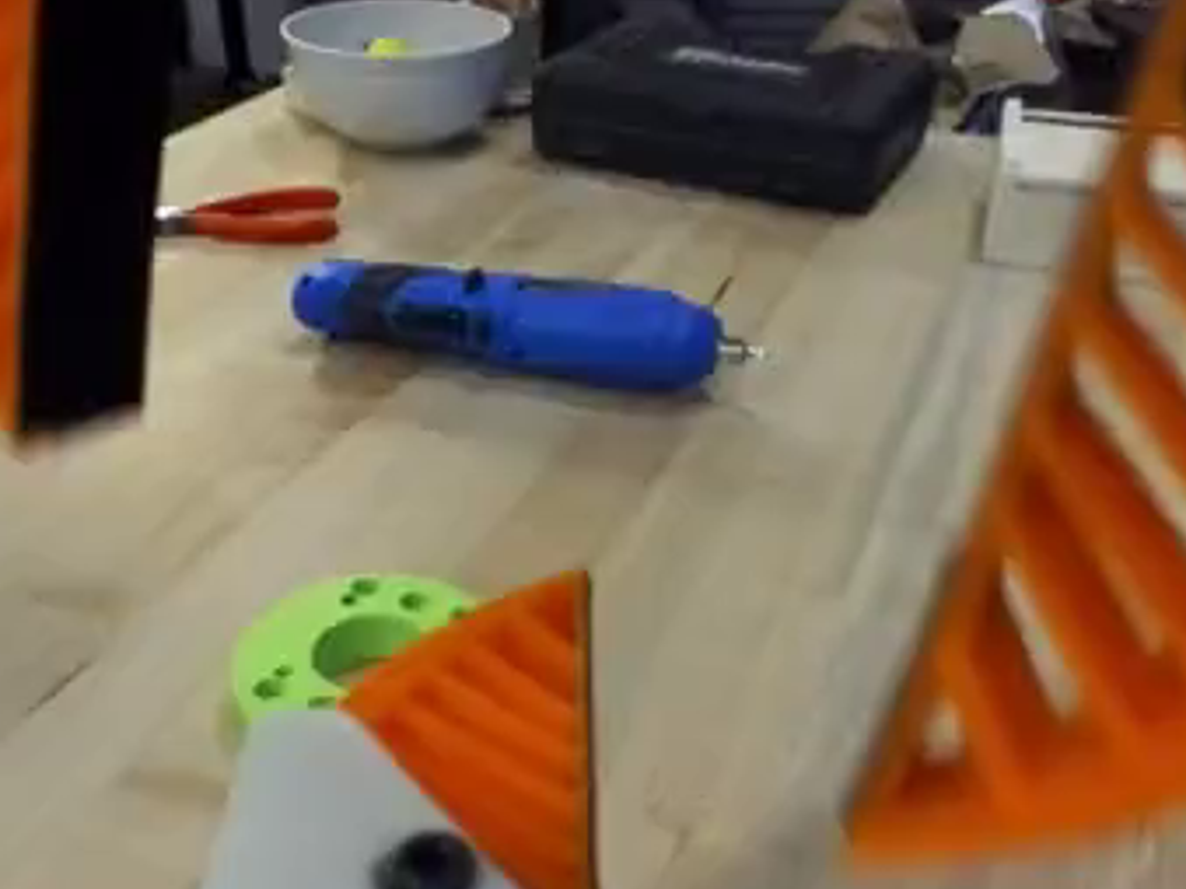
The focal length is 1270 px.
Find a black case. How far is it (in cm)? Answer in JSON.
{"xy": [725, 106], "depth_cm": 77.0}
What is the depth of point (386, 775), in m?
0.122
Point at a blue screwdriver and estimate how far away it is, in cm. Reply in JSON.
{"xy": [505, 316], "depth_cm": 57.9}
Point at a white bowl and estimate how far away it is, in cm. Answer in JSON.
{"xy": [397, 71], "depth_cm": 78.5}
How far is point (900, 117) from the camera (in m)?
0.797
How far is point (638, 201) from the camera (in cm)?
79.4
